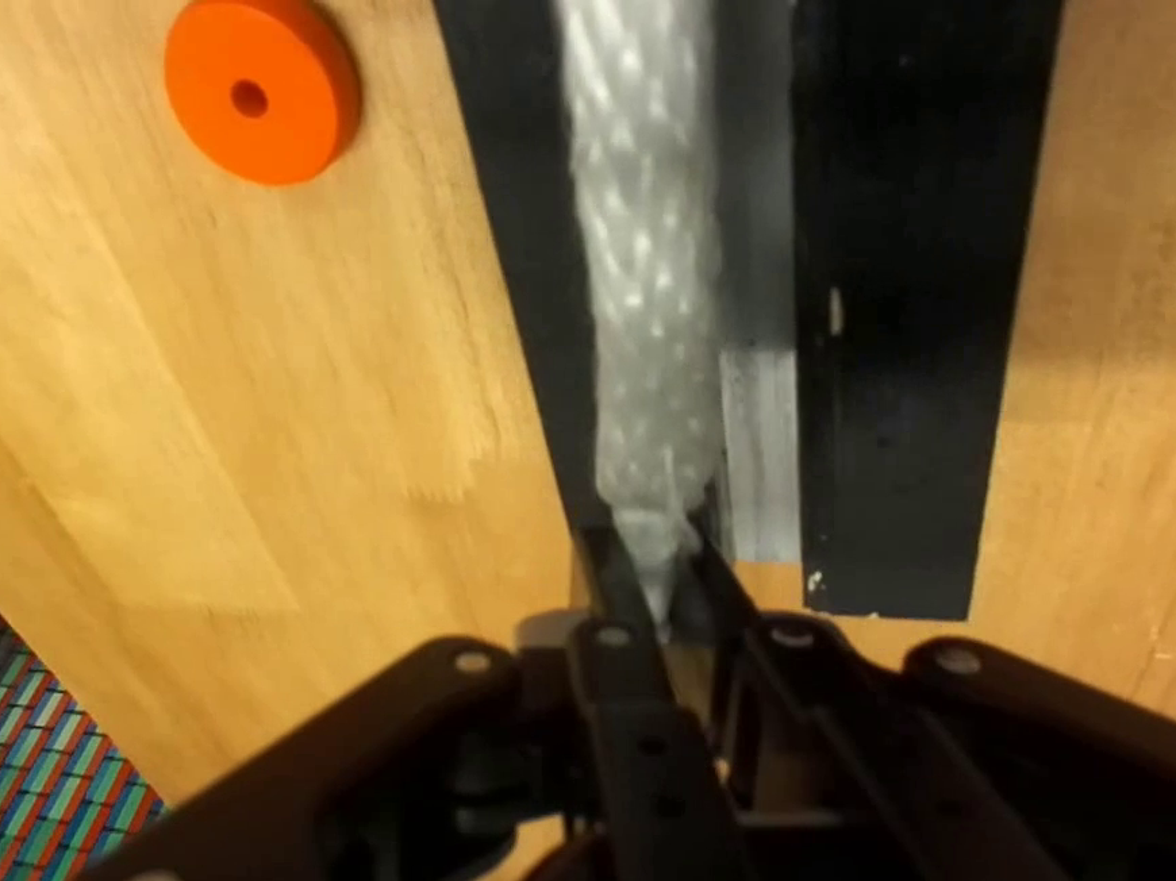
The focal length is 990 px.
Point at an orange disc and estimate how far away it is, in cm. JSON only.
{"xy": [284, 95], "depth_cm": 18.4}
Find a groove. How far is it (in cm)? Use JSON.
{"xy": [764, 446], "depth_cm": 15.3}
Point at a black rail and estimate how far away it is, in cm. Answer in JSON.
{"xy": [899, 297], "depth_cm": 12.8}
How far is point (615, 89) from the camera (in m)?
0.12
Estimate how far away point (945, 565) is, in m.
0.16
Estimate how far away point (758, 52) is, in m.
0.12
